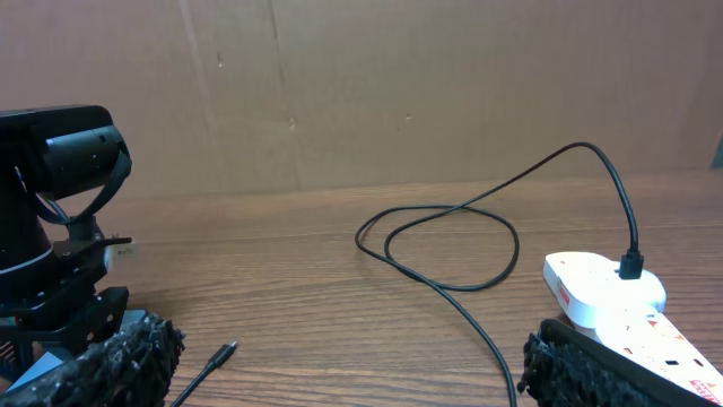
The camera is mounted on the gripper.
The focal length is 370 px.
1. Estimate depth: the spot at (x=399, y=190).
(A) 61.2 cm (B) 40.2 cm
(A)
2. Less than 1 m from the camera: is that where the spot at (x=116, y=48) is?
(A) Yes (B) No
(A)
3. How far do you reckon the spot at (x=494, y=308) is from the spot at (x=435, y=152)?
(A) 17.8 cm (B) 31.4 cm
(B)
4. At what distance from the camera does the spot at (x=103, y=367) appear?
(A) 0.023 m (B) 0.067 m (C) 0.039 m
(B)
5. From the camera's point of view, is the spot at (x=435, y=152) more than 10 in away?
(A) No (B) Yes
(B)
